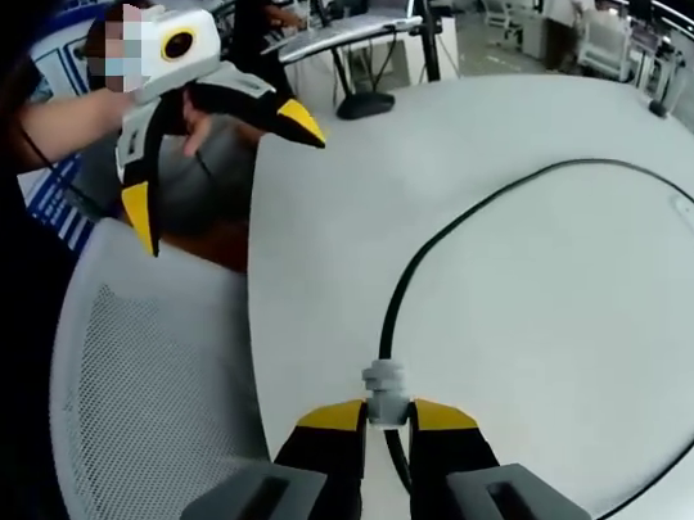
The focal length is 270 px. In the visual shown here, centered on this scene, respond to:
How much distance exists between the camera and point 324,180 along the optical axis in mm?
343

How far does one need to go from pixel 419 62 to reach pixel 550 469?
208.7 centimetres

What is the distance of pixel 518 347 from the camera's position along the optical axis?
0.557 feet

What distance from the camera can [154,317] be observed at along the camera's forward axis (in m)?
0.226

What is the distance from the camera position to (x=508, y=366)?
6.49 inches

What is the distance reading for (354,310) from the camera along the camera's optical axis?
22.9 cm

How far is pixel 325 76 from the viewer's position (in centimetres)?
149.6

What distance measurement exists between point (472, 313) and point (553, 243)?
11.4 centimetres

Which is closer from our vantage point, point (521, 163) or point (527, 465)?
point (527, 465)

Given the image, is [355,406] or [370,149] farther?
[370,149]

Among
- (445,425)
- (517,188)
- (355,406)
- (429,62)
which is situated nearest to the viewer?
(445,425)

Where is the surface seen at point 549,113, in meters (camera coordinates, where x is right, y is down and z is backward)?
(0.341, -0.264, -0.326)

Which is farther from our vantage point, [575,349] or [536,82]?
[536,82]

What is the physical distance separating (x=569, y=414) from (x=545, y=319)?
82 mm

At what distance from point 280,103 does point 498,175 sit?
0.244 meters

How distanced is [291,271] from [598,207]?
0.354m

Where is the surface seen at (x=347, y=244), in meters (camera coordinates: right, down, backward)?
(0.001, -0.015, -0.271)

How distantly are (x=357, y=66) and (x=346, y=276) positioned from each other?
2675 mm

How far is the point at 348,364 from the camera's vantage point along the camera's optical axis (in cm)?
20.4

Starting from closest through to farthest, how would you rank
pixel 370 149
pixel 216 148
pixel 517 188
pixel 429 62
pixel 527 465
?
pixel 527 465
pixel 517 188
pixel 370 149
pixel 429 62
pixel 216 148

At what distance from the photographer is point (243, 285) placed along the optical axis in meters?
0.329

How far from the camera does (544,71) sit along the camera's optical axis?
1998mm

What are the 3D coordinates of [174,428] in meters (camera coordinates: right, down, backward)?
(-0.166, 0.150, -0.178)
